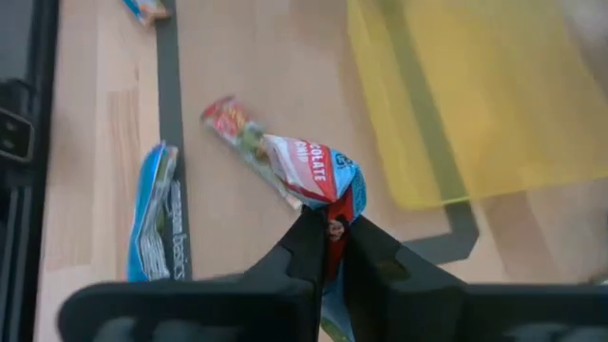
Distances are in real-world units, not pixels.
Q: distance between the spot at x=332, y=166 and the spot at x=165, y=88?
It comes to 31.5 centimeters.
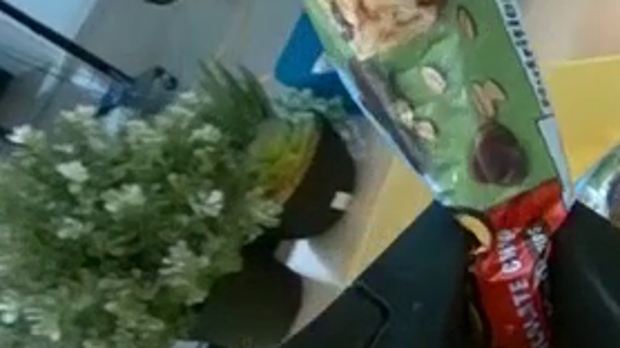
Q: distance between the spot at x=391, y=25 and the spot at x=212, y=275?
It comes to 38.7 centimeters.
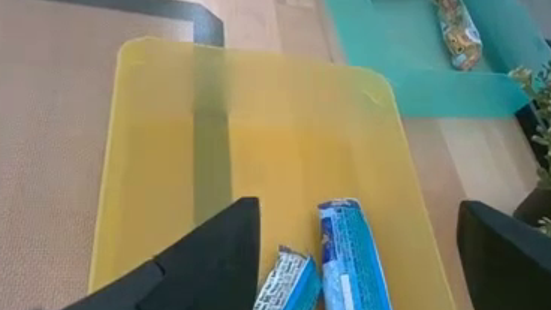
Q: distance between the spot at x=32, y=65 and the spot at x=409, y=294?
It comes to 30.9 centimeters.
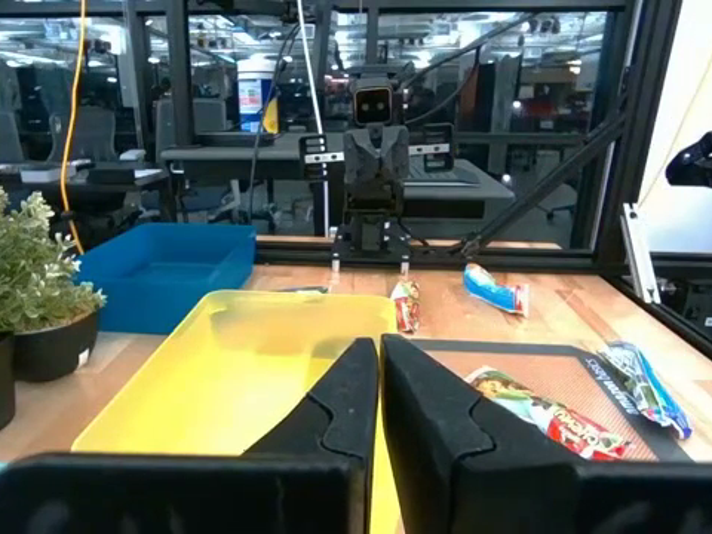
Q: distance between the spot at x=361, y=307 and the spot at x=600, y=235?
It comes to 47.0 centimeters.
